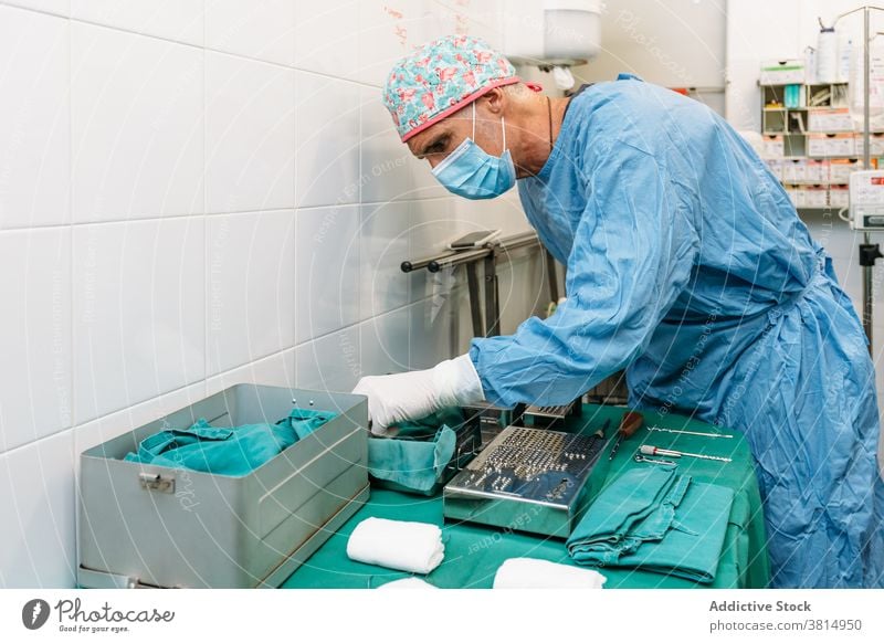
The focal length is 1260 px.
distance camera the green cloth on tray at x=655, y=525 Answer: ~2.02 meters.
Is the gap between the camera and the metal sterilization container at x=221, y=506 smaller than 3 meters? Answer yes or no. Answer: Yes.
how far away is the metal sterilization container at x=221, y=506 from the floral surgical cap at x=442, y=81 Answer: ~1.00 meters.
Along the camera's optical axis, how much farther is the spot at x=640, y=107 than the spot at x=67, y=135? Answer: ~0.42 meters.
Is the separation between the spot at x=224, y=8 and the camera under 1 meter? Answer yes or no. Answer: No.
How distant is the spot at x=592, y=323 from the green cloth on tray at x=655, y=525? Answer: ~0.36 meters.
how far is it the spot at x=640, y=107 to the spot at x=224, y=8 Answer: ~0.77 meters.
